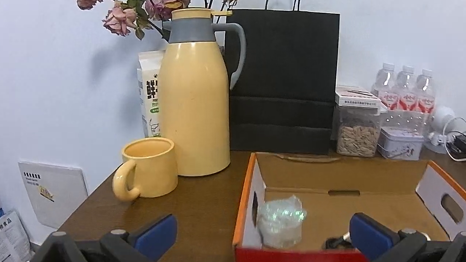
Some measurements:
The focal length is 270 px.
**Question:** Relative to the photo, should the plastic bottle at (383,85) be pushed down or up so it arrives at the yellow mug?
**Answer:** Down.

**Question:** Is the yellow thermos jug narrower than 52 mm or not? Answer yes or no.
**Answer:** No.

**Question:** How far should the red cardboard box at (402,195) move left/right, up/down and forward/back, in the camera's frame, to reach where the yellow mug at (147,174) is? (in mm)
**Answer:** Left: 447 mm; up: 46 mm; back: 44 mm.

